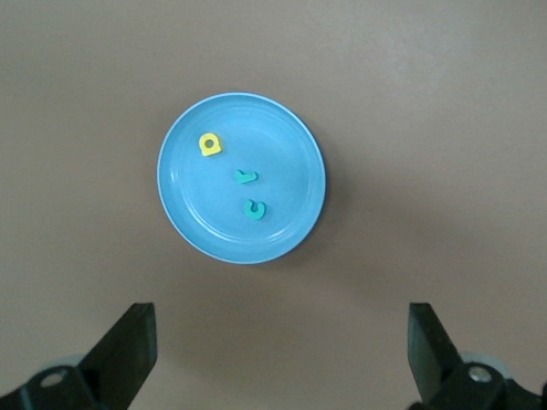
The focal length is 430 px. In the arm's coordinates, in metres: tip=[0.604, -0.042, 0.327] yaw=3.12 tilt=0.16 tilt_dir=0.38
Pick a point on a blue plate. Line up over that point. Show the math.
Blue plate: pixel (244, 202)
Going straight down, the gripper lands at: (345, 159)
Error right in the image ≈ -0.120 m
Error up in the image ≈ -0.053 m
Image right, in the arm's axes = (cos(yaw), sin(yaw)) = (cos(3.12), sin(3.12)) = (-1.000, 0.022)
Image up, in the arm's axes = (-sin(yaw), cos(yaw)) = (-0.022, -1.000)
Move = error right × image right + error up × image up = -0.120 × (-1.000, 0.022) + (-0.053) × (-0.022, -1.000) = (0.121, 0.050) m
Target = tip + move = (0.604, -0.042) + (0.121, 0.050) = (0.725, 0.008) m
Length of the move = √(0.121² + 0.050²) = 0.131 m
Lined up to begin with (within 0.02 m)? 0.131 ≥ 0.02, so no
